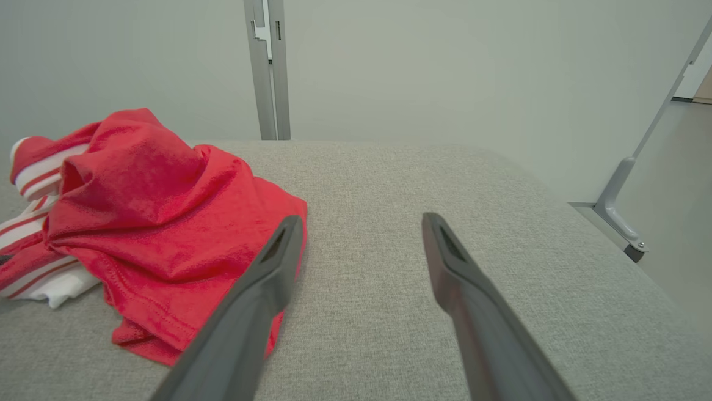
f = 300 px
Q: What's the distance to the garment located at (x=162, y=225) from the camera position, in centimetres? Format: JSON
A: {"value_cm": 22.0}
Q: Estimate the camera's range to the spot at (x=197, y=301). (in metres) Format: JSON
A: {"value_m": 0.198}
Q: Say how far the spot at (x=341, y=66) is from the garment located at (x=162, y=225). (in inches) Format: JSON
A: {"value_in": 22.6}
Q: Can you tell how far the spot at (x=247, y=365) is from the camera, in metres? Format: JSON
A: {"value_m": 0.065}
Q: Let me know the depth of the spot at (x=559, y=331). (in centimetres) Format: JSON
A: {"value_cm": 22.0}
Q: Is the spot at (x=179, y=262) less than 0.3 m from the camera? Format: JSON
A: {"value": true}
